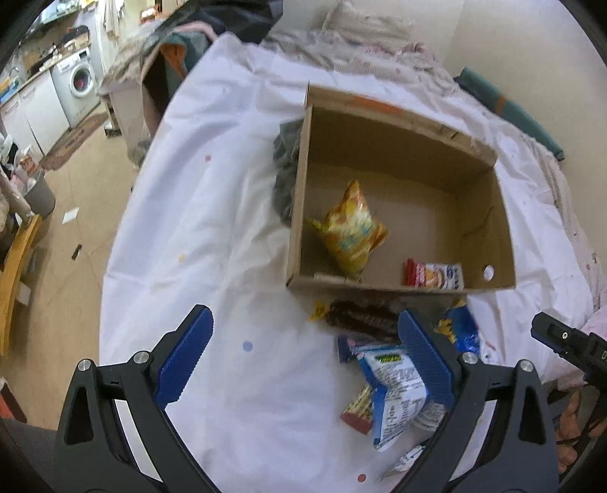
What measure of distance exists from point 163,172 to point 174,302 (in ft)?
0.63

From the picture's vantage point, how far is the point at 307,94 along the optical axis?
345mm

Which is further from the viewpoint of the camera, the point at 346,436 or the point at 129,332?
the point at 129,332

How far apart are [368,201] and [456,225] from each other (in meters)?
0.17

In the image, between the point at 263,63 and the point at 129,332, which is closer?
the point at 129,332

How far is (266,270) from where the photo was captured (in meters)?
0.26

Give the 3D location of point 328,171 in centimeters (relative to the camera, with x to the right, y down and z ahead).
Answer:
(3.3, -10.0, 31.5)

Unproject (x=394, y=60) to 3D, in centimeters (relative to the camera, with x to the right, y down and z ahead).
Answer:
(45.2, -91.8, 84.3)

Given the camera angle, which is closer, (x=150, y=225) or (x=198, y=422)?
(x=198, y=422)

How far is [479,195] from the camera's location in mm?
282

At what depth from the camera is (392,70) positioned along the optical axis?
0.69 metres

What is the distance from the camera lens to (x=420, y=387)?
0.16 m

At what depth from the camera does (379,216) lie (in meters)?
0.31

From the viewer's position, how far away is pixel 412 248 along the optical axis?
0.30 metres

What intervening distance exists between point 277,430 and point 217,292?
0.520 feet

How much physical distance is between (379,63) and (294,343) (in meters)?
1.00

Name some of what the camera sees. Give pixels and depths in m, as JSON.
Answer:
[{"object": "cardboard box", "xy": [300, 190], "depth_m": 0.197}, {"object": "grey cloth", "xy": [285, 178], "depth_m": 0.322}, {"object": "white sheet", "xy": [213, 212], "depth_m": 0.292}, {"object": "yellow chip bag", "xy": [349, 231], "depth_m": 0.222}, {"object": "small red-and-white bar", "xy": [433, 274], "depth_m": 0.278}]

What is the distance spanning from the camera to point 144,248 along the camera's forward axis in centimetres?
25.2
